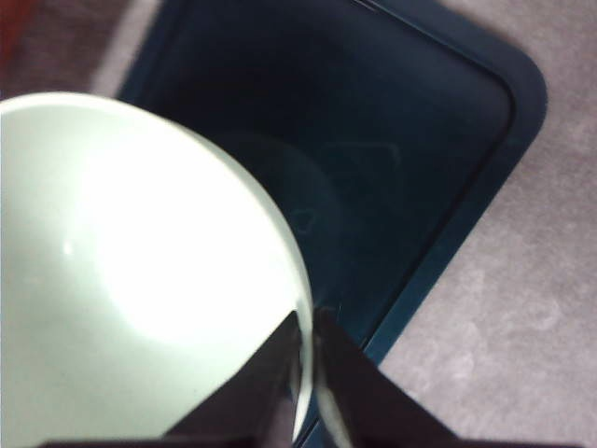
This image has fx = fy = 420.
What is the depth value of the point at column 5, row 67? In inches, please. 7.4 in
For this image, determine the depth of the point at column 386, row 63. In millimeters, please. 168 mm
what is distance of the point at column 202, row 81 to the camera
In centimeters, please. 17.7 cm
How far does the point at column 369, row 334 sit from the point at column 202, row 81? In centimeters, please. 13.0 cm
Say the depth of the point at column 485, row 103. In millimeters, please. 166 mm
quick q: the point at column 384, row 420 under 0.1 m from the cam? Yes
